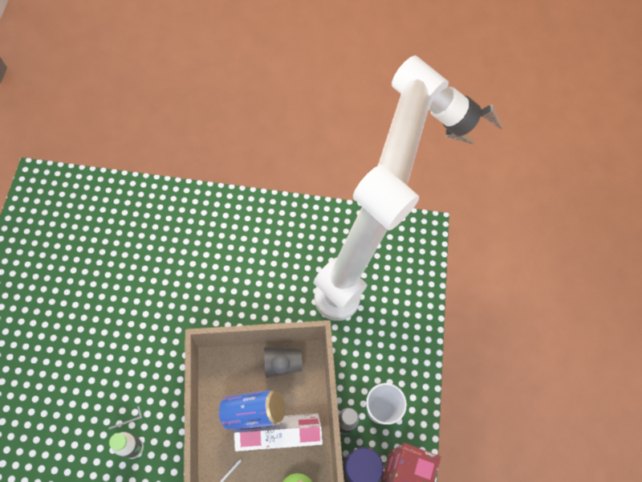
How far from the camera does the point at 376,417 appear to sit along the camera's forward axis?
4.444ft

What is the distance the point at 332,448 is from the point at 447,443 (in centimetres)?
84.8

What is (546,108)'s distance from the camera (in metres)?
2.54

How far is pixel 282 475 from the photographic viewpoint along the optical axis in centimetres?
130.1

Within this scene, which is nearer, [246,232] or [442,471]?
[246,232]

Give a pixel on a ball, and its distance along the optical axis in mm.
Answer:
(280, 364), 1292 mm

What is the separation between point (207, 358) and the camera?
4.555 feet

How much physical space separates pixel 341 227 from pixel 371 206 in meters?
0.45

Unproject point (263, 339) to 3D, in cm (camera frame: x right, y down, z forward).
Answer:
(-12.6, 21.5, 137.4)

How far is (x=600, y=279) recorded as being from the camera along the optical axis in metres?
2.26

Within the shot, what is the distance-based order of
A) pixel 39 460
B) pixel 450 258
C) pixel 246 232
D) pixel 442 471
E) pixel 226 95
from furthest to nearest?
pixel 226 95 > pixel 450 258 > pixel 442 471 > pixel 246 232 > pixel 39 460

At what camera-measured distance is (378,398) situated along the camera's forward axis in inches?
53.97

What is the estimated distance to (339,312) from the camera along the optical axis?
141.0cm

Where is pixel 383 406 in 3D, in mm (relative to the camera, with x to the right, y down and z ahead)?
(135, 358, 1365)

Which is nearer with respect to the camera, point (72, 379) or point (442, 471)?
point (72, 379)

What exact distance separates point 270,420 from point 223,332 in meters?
0.21

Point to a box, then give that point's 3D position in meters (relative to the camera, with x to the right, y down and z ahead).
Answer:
(281, 434), at (-0.079, 0.382, 1.242)

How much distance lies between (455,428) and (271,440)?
3.195 ft

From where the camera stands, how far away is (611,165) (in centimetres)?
244.4
